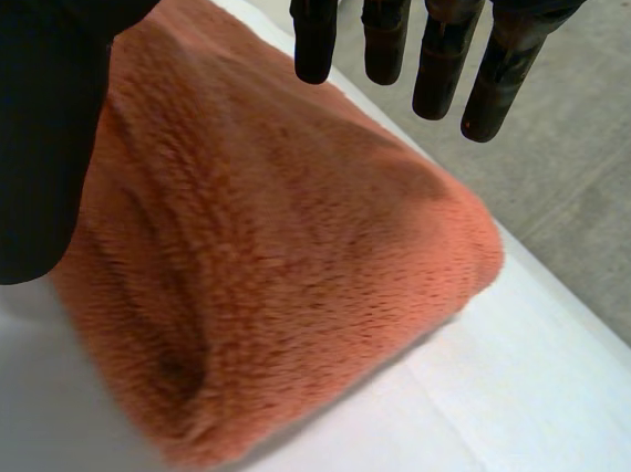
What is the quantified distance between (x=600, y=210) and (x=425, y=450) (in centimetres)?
59.0

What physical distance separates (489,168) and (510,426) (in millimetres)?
567

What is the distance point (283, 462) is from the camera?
0.362ft

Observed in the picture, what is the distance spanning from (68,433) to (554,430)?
0.757 ft

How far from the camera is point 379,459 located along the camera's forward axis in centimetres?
13.3

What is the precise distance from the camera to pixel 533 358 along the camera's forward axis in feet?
0.94

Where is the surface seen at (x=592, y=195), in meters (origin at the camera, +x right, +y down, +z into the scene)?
(0.384, -0.057, 0.616)

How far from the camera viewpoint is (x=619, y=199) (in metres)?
0.60

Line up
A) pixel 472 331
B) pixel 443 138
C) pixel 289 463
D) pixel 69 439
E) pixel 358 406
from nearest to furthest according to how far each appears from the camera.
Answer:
1. pixel 69 439
2. pixel 289 463
3. pixel 358 406
4. pixel 472 331
5. pixel 443 138

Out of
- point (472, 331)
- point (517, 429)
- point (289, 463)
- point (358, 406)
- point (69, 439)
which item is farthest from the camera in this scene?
point (472, 331)

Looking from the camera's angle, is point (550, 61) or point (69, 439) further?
point (550, 61)

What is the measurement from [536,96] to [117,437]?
0.73 metres

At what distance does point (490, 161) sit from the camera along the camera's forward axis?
70.1cm

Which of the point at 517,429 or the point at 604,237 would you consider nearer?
the point at 517,429

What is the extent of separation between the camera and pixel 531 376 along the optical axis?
0.27 metres

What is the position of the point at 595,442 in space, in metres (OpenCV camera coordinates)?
(0.157, 0.117, 0.249)

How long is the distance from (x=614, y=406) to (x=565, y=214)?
375 mm

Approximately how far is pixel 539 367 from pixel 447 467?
164 mm

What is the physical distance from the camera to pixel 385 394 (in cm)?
16.0

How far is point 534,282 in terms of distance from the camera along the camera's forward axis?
0.48 m

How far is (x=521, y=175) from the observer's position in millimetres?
673

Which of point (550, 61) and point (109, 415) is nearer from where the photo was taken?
point (109, 415)

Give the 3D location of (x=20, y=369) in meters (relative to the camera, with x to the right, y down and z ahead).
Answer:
(-0.065, 0.029, 0.092)
